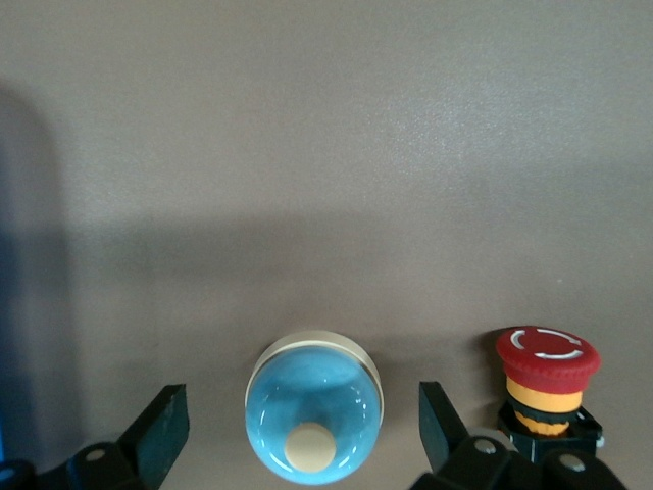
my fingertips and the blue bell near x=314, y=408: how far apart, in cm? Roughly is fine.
1 cm
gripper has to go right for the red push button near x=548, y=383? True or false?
true
